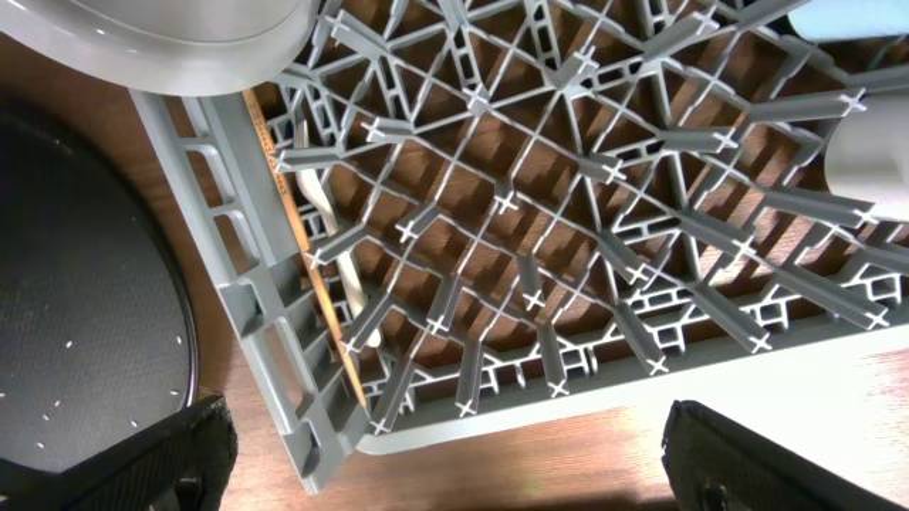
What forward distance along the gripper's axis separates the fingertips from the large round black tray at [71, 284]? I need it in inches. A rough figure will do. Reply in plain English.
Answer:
10 in or so.
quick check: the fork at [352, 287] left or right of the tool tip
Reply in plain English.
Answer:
Left!
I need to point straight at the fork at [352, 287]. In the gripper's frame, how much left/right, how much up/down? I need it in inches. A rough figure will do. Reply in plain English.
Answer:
Shift 3 in left and 3 in down.
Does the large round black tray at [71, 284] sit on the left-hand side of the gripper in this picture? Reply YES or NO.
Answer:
YES
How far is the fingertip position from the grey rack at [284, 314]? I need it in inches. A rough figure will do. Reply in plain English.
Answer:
About 9 in from the grey rack at [284, 314].
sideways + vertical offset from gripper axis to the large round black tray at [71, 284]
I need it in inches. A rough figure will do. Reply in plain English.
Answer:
Move 12 in left and 4 in down.
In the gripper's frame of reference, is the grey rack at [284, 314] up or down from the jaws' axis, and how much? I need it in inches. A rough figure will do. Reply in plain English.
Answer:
It's 3 in down in the gripper's frame.
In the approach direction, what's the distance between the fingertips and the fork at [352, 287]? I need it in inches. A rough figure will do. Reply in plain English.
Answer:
Around 8 in forward.
